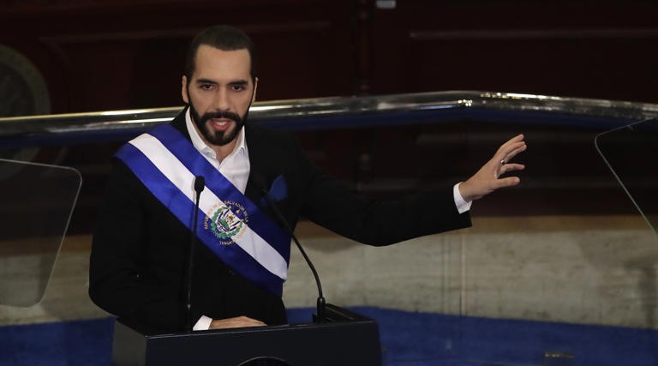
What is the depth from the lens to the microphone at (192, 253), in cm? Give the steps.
Opposite edges: (200, 176), (187, 331)
Actual size across the line of sight ≈ 31.3 cm
Size in pixels = sqrt((200 - 187)^2 + (331 - 176)^2) = 156 px
Focal length ≈ 3750 px
Distance from the camera = focal length * actual size / size in pixels = 3750 * 31.3 / 156 = 752.4 cm
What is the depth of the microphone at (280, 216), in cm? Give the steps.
Opposite edges: (262, 180), (320, 322)
Actual size across the line of sight ≈ 31.2 cm
Size in pixels = sqrt((320 - 262)^2 + (322 - 180)^2) = 153 px
Distance from the camera = focal length * actual size / size in pixels = 3750 * 31.2 / 153 = 764.7 cm
